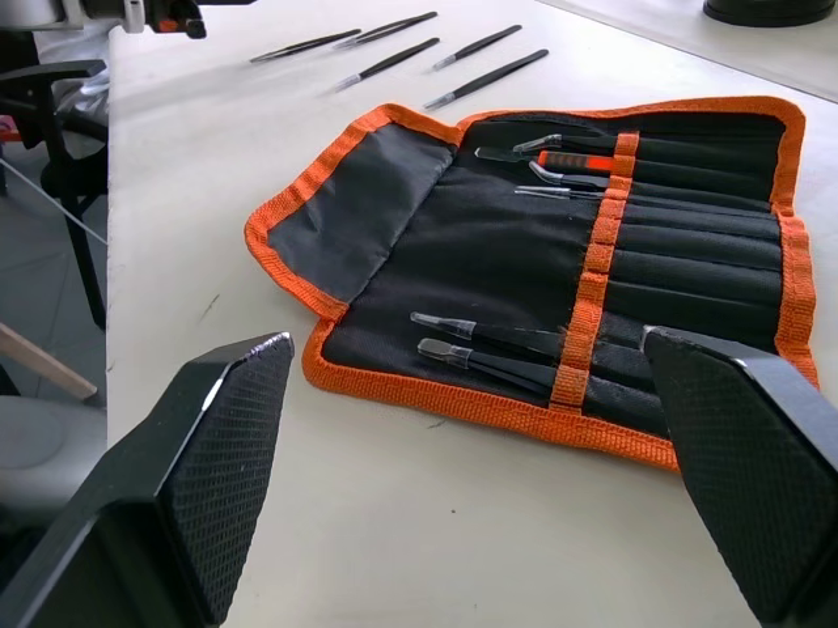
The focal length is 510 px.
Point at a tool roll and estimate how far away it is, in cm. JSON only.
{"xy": [400, 225], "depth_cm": 22.7}
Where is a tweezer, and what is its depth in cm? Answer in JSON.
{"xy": [400, 25], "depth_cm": 44.0}
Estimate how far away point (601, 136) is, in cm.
25.4
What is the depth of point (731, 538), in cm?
7.4
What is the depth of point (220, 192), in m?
0.279
